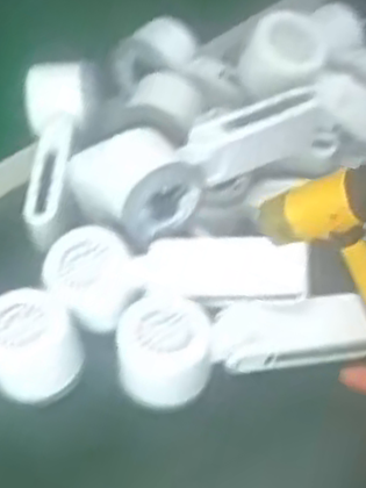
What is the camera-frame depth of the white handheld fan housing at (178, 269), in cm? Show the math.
Opposite edges: (42, 279), (308, 279)
Actual span across the line of sight: about 17.5 cm
Apparent span = 308 - 42 = 266 px
Focal length: about 810 px
Distance from the camera = focal length * actual span / apparent span = 810 * 17.5 / 266 = 53.3 cm
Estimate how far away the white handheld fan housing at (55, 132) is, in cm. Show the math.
Opposite edges: (46, 62), (43, 226)
Actual span across the line of sight: about 12.5 cm
Apparent span = sqrt((46 - 43)^2 + (226 - 62)^2) = 164 px
Distance from the camera = focal length * actual span / apparent span = 810 * 12.5 / 164 = 61.7 cm
